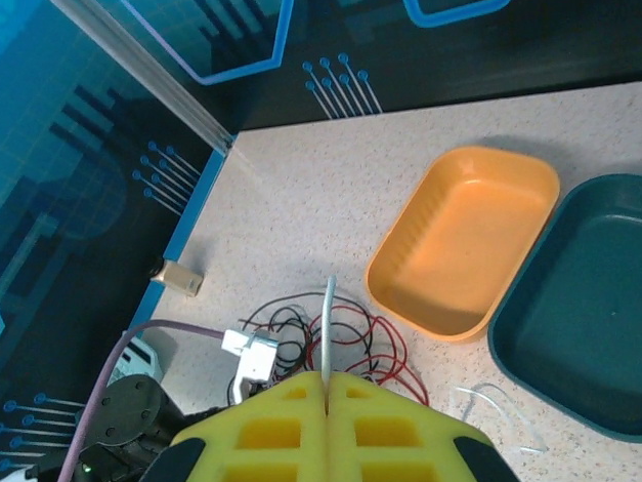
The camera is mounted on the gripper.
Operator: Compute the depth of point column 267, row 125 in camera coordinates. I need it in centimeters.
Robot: 88.7 centimeters, roughly.
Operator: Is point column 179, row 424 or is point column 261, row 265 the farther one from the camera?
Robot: The more distant is point column 261, row 265.
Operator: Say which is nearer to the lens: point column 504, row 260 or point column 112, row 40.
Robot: Point column 504, row 260, by the look of it.
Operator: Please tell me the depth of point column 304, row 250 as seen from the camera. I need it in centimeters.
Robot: 66.7 centimeters, roughly.
